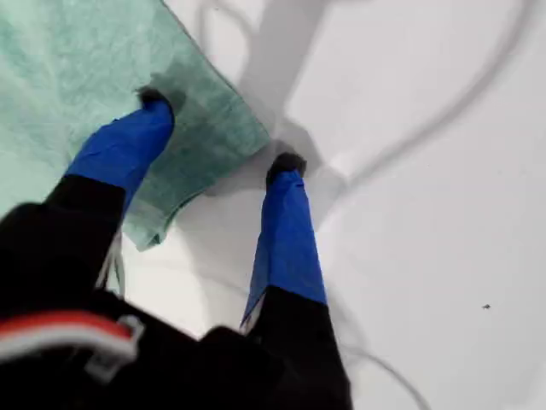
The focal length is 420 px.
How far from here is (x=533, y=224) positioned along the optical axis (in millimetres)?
199

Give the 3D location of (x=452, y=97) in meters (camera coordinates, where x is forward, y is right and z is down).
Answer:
(0.180, 0.078, -0.046)

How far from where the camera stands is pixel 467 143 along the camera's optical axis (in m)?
0.188

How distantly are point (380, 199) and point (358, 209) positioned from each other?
0.013 meters

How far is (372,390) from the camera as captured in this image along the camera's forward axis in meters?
0.281

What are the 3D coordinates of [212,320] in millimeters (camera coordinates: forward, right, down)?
(284, -40, 78)

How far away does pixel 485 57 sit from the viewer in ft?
0.558

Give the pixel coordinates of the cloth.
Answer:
(77, 68)

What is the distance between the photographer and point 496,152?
0.613ft

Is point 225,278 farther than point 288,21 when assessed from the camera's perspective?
Yes

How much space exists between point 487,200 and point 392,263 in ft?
0.189

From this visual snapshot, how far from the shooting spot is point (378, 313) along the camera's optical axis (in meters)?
0.248

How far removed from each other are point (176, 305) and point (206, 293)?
2.9 cm

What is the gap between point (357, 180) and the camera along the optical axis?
0.689 ft

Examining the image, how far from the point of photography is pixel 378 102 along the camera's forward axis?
0.618 feet

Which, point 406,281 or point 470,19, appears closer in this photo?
point 470,19

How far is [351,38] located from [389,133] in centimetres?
4.6
